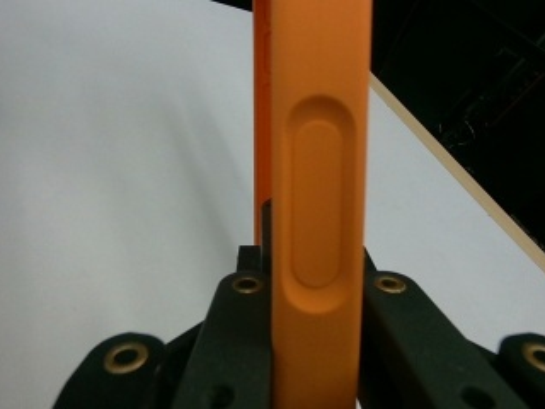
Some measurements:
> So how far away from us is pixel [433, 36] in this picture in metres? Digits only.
1.405
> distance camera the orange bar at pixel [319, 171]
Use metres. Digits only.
0.053
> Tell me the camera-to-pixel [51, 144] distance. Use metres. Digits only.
0.227
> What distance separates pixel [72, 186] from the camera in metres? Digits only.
0.213
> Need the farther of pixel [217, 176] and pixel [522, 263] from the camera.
pixel [522, 263]
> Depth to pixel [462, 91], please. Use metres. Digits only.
1.451
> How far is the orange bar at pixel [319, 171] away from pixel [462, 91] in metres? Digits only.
1.639
